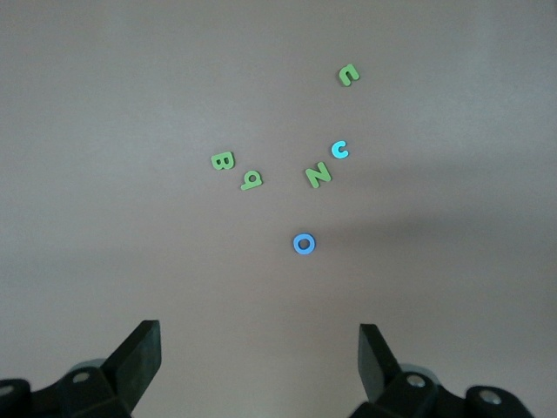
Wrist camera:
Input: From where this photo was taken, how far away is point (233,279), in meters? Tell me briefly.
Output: The z-distance from the camera to point (233,279) is 0.543 m.
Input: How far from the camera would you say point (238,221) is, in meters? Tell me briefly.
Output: The camera sees point (238,221) at a depth of 0.527 m.
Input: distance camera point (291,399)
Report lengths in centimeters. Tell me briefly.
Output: Measured from the camera, point (291,399) is 57.7 cm away.
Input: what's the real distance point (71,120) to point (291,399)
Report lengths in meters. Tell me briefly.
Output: Point (71,120) and point (291,399) sit about 0.574 m from each other.
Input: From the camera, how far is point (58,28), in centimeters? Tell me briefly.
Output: Looking through the camera, point (58,28) is about 48.5 cm away.
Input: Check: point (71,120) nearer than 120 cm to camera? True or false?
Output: true
